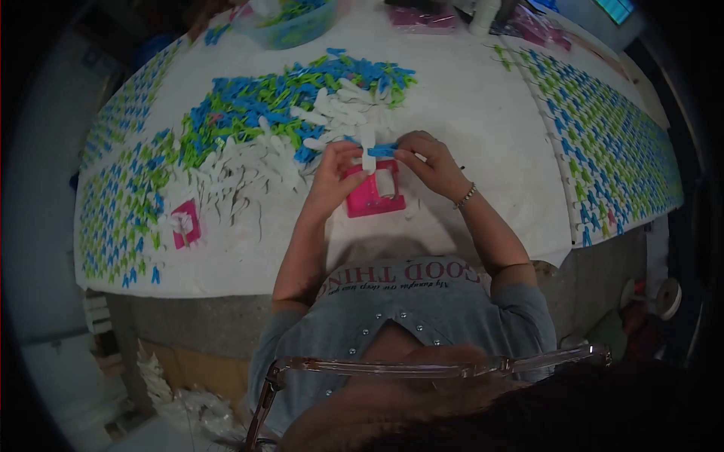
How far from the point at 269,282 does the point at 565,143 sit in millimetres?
837

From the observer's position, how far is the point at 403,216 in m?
0.458

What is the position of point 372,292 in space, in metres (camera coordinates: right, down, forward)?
(0.019, 0.074, 0.280)

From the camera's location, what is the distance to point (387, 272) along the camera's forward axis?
0.303 m

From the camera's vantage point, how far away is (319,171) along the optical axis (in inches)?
13.63

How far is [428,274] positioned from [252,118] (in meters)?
0.504

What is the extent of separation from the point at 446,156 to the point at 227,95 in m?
0.552

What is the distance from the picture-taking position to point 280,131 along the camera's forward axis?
0.438 m

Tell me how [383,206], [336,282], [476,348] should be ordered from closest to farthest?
[476,348]
[336,282]
[383,206]

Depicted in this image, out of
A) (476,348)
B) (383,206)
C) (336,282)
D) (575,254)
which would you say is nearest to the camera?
(476,348)

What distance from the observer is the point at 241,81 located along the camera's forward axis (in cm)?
48.2

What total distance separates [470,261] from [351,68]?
519 mm

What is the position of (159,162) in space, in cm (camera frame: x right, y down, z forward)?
(-65.5, -23.3, 53.4)

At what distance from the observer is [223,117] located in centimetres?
46.8

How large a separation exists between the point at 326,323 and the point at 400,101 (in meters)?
0.479

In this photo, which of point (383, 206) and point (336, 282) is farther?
point (383, 206)

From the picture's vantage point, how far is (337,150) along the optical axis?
0.348 metres

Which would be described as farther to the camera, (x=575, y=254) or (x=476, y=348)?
(x=575, y=254)

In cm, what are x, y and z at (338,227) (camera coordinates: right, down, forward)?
(-3.6, -1.0, 46.1)

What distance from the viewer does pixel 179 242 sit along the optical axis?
1.591 feet

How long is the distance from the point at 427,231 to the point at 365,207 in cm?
13.4

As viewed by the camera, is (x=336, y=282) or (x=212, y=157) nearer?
(x=336, y=282)

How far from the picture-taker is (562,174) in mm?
417
